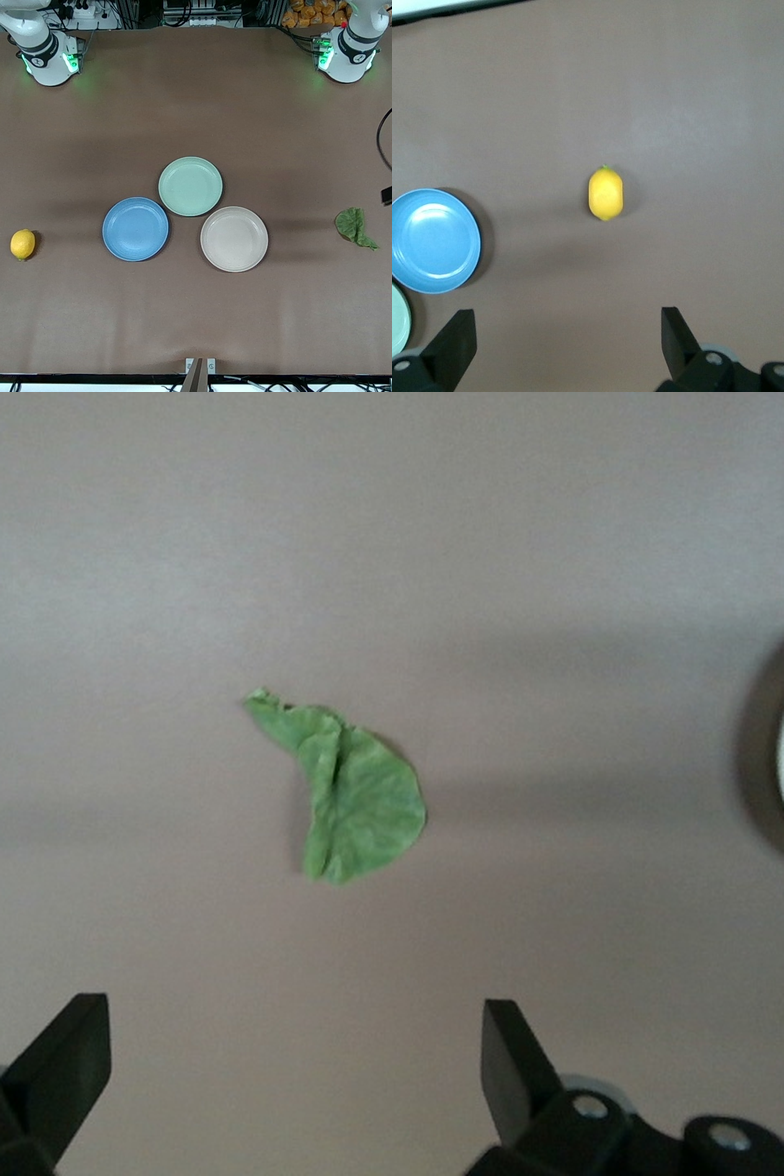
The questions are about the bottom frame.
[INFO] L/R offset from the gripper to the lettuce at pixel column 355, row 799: Right: 2.2 centimeters
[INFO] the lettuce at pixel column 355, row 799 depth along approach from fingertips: 26.9 centimeters
